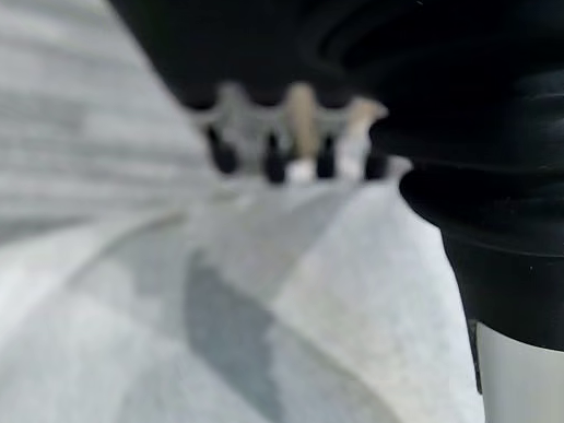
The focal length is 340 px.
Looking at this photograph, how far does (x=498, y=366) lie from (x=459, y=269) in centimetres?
3.2

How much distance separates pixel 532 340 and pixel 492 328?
10mm

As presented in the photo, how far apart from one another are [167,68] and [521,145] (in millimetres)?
111

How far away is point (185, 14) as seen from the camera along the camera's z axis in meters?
0.102

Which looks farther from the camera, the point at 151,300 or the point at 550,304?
the point at 151,300

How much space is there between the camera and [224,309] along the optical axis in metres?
0.282

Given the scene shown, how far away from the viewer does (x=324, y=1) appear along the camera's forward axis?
7.2 centimetres

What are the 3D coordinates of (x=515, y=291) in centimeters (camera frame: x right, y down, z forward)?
(5.8, 2.0, 7.9)

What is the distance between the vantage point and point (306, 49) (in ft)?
0.346

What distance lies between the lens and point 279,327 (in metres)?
0.276

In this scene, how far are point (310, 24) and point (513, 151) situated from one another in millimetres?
57

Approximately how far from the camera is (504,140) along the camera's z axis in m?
0.059

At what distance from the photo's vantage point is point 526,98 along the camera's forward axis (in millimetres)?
57

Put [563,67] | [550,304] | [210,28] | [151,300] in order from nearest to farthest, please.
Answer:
1. [563,67]
2. [550,304]
3. [210,28]
4. [151,300]

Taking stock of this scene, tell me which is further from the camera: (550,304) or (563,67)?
(550,304)

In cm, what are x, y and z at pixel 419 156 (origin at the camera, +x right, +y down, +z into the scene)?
(3.0, -1.2, 7.5)

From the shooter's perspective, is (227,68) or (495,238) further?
(227,68)

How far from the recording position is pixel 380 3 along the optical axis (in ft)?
0.216

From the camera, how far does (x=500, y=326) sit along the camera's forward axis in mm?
86

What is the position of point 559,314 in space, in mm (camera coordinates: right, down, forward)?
(67, 25, 75)

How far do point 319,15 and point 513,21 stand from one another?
0.040m

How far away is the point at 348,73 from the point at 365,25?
11 mm

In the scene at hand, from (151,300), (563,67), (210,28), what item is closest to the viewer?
(563,67)
